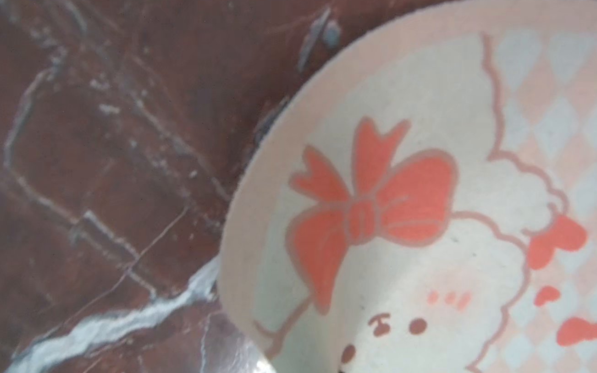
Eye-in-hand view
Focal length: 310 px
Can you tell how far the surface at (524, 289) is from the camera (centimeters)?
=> That's 8.8 centimeters.
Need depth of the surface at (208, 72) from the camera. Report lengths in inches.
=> Roughly 3.1 inches.
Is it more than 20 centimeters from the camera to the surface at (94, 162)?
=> No
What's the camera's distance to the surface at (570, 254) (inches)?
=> It's roughly 3.3 inches from the lens.
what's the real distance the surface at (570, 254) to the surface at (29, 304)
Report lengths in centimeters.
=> Roughly 16.4 centimeters in a straight line.
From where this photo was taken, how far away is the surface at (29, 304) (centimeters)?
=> The depth is 9.9 centimeters.
